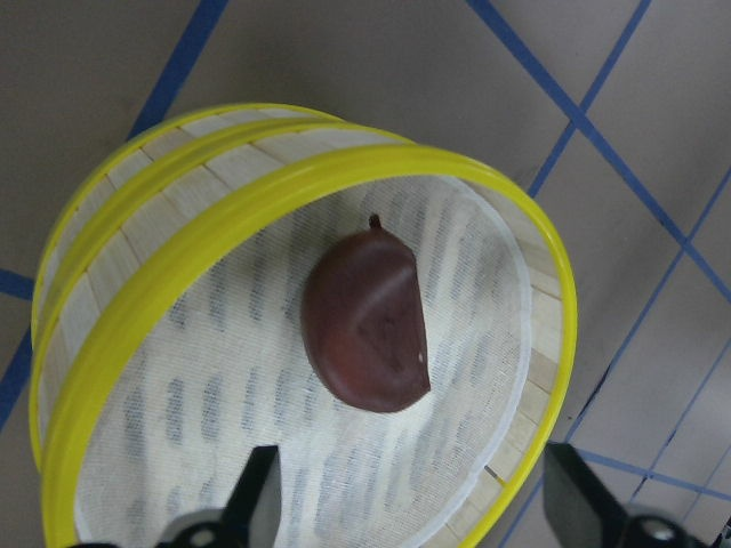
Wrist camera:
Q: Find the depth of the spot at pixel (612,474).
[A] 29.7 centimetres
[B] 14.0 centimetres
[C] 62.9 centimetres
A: C
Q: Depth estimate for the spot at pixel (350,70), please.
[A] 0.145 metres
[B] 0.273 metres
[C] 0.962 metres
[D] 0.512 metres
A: B
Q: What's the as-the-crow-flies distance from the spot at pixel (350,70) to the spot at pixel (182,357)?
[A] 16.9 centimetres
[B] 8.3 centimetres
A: A
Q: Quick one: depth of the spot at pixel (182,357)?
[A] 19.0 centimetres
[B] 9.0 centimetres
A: A
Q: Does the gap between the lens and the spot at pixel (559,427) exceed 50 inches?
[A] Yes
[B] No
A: B
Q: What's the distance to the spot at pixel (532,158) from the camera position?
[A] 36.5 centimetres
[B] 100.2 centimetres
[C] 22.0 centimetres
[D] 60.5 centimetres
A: A
